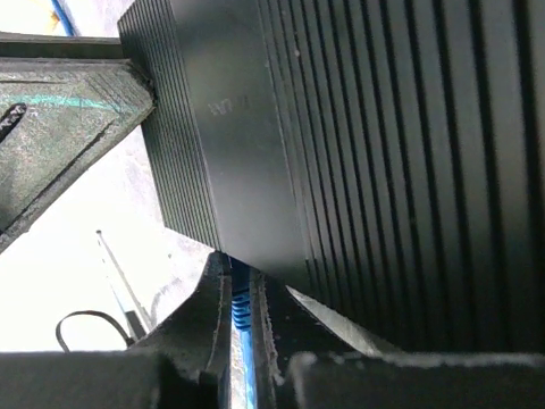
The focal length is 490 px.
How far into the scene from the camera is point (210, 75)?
95 mm

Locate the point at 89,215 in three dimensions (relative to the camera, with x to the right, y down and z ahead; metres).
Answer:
(-0.262, 0.015, 0.687)

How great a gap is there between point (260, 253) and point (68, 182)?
0.249ft

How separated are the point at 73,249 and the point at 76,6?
410mm

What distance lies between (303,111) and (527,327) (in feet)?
0.124

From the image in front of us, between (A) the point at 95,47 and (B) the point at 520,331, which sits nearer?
(B) the point at 520,331

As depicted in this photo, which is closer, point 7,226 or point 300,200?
point 300,200

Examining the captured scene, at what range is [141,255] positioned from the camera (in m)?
0.393

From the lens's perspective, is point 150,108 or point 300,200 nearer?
point 300,200

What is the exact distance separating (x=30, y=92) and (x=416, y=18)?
0.116 m

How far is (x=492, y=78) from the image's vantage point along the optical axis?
39mm

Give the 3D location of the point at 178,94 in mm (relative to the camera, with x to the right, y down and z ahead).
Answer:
(-22, -26, 115)

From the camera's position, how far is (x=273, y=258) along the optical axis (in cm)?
9.3

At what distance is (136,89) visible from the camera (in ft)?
0.422

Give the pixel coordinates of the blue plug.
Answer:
[240, 311]

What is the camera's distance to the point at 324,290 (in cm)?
7.8

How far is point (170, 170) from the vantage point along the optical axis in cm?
13.8

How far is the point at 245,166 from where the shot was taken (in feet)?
0.300
